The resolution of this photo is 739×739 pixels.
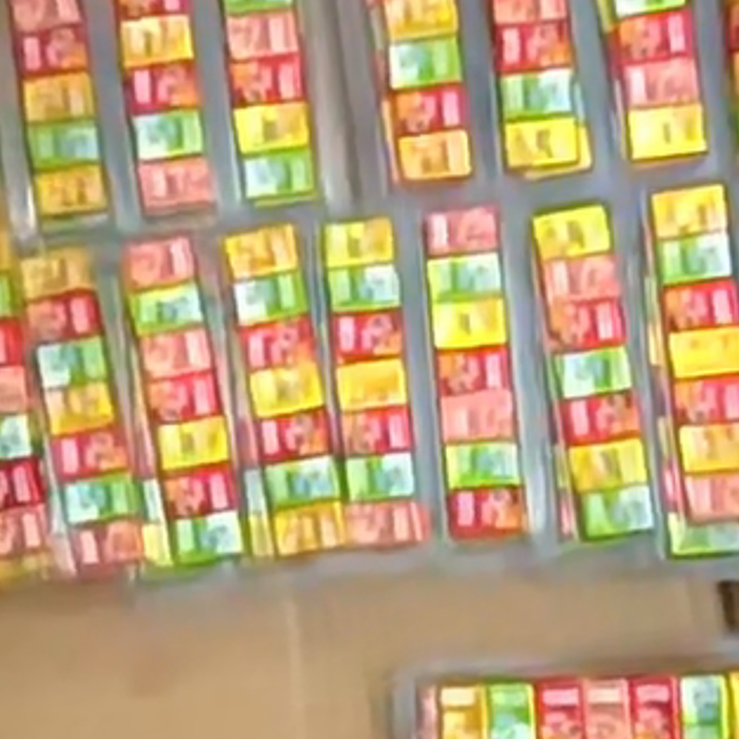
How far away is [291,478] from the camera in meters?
0.524

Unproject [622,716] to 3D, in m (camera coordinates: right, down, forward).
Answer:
(0.090, 0.124, 0.505)

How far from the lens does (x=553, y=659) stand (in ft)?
1.801

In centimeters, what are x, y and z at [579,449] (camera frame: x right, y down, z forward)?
(7.6, 2.9, 51.8)

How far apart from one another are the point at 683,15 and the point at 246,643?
0.292m

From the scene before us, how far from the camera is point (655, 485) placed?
514 mm

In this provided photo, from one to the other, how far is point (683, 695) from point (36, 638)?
0.857 ft

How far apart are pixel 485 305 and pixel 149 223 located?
129 millimetres

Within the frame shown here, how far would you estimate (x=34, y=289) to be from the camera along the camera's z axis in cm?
54.6

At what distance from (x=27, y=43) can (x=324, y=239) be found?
13.4 centimetres

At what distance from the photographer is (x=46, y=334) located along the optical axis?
541mm

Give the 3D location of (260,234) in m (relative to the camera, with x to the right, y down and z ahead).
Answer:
(-0.040, -0.049, 0.534)

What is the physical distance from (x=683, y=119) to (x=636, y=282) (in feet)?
0.198

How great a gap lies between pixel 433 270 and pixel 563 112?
74 millimetres

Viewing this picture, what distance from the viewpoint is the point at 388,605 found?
0.557 m

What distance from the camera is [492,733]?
0.510 m

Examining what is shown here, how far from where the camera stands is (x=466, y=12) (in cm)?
53.4

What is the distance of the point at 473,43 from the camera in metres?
0.533
